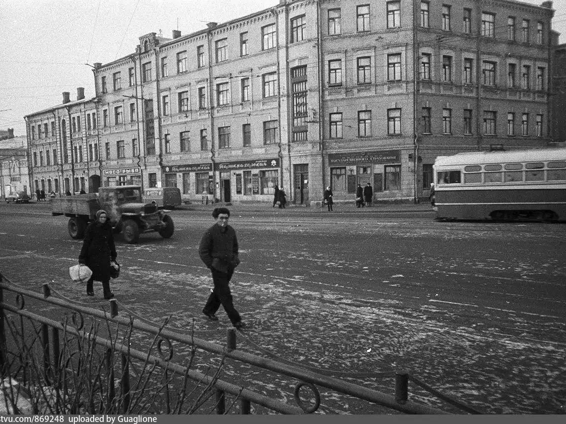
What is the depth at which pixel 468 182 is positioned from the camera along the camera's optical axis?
2019 cm

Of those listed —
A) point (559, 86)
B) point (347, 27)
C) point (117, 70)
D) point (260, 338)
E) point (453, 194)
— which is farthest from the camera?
point (117, 70)

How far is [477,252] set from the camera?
11.4 m

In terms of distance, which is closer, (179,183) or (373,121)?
(373,121)

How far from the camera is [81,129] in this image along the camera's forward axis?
1515 inches

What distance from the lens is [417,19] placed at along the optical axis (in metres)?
29.4

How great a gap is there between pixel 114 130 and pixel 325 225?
3217 centimetres

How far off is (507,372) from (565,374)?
51cm

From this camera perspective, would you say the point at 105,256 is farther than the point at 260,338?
Yes

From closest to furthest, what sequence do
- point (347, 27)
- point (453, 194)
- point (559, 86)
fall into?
point (559, 86) < point (453, 194) < point (347, 27)

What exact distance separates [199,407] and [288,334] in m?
3.13

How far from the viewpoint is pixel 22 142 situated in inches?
572

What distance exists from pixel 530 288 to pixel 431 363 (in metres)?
3.87

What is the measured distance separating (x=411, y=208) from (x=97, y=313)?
25.1m

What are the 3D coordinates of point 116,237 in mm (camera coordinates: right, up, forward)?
(-5475, -847, 15880)

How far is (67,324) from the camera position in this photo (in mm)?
3659

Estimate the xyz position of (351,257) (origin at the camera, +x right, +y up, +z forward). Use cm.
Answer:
(165, -109, 1135)

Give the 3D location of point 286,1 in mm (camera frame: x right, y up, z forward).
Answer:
(227, 14149, 31949)

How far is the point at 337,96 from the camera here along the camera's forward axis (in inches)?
1240

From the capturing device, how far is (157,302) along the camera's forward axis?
792 cm

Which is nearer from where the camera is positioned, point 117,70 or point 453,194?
point 453,194

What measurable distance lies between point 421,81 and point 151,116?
23610 mm

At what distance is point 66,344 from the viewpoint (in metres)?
3.10
